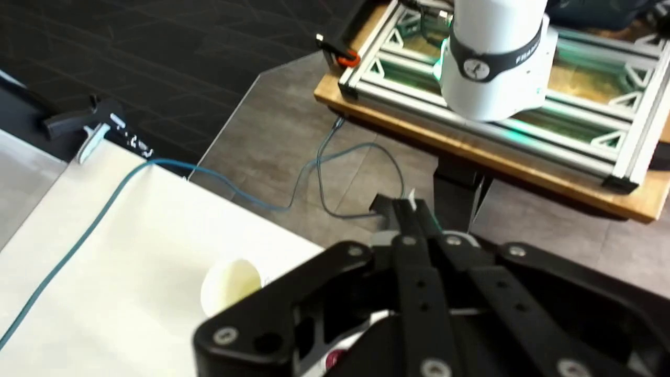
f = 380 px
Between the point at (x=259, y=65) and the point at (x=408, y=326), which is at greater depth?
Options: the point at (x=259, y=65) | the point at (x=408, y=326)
the point at (x=259, y=65)
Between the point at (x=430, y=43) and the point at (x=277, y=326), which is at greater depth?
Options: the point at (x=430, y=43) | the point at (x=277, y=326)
the point at (x=430, y=43)
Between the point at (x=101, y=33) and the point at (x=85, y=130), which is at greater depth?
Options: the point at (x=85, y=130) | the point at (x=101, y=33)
the point at (x=101, y=33)
